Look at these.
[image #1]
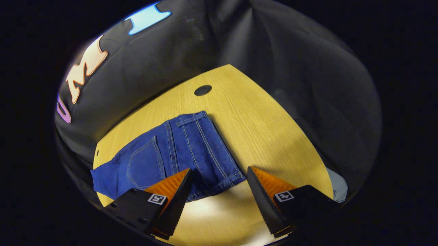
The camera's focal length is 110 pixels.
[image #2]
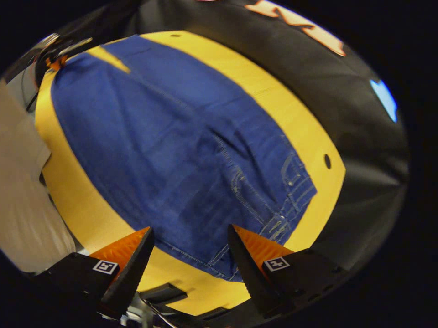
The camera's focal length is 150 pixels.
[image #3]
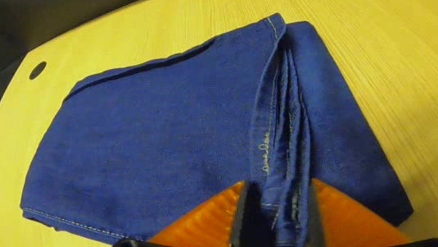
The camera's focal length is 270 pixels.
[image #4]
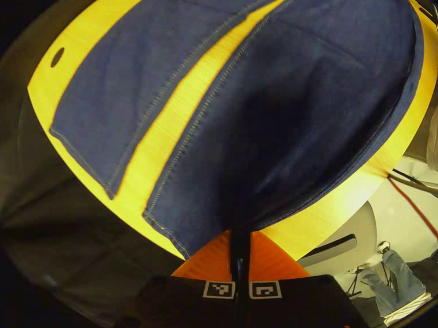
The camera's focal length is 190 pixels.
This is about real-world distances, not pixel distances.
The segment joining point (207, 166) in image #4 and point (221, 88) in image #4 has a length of 3.3 inches.
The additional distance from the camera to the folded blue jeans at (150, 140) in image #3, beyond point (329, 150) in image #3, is 2.5 inches.
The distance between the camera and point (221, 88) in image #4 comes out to 6.1 inches.
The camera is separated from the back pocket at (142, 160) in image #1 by 6.7 inches.
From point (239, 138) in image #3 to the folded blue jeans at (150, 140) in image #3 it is 3.2 inches.
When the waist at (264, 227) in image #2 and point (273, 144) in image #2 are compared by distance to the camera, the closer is the waist at (264, 227) in image #2.
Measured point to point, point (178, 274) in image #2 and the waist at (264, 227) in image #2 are 6.4 inches apart.
